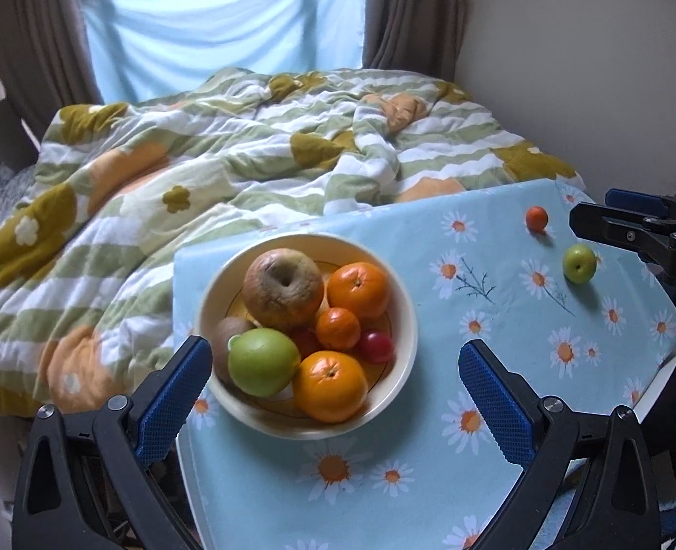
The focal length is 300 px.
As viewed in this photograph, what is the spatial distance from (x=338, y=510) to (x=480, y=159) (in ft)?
2.599

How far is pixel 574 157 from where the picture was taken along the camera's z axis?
28.90 inches

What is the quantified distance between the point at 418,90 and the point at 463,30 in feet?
1.729

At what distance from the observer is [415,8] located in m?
0.928

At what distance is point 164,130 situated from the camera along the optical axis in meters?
0.628

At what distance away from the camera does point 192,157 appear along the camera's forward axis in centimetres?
69.9

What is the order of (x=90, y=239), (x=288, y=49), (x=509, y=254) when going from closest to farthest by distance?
1. (x=509, y=254)
2. (x=90, y=239)
3. (x=288, y=49)

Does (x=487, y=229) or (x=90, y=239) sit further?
(x=90, y=239)

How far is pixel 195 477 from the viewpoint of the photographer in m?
0.188

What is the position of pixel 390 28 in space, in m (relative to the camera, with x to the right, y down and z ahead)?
(0.241, -1.096, 0.993)

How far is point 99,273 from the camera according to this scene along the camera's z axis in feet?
1.603

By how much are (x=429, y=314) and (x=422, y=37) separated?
1429 mm

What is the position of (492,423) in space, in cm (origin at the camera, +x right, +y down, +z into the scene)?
(5.1, 5.1, 8.2)

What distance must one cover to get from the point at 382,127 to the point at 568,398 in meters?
0.750

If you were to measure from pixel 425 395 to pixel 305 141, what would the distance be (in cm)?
62.5

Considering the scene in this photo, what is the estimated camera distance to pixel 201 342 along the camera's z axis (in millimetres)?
106

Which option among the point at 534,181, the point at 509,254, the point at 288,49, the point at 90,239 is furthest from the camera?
the point at 288,49

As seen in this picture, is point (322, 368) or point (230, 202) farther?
point (230, 202)

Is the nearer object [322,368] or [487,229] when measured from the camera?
[322,368]

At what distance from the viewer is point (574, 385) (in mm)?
250

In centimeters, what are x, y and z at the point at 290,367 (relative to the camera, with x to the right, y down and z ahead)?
(-3.3, 6.5, 20.3)

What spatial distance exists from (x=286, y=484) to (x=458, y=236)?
13.30 inches

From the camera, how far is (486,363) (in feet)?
0.303
